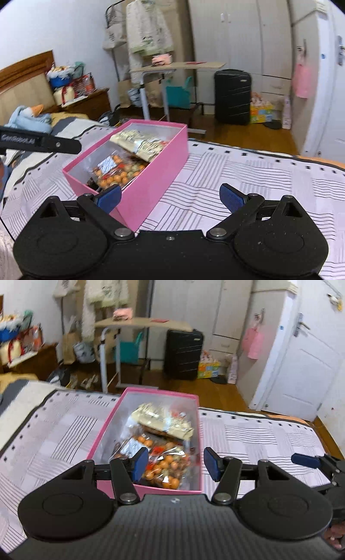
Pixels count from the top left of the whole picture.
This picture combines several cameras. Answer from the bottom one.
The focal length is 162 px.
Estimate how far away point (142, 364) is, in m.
1.480
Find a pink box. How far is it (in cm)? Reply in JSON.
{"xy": [107, 428], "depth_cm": 33.9}
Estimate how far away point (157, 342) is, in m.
1.594
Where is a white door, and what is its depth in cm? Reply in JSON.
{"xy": [302, 366], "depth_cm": 109.9}
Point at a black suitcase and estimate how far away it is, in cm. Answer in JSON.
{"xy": [183, 354], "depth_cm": 149.7}
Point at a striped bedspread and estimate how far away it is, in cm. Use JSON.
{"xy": [259, 439], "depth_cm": 48.6}
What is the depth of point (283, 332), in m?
0.961
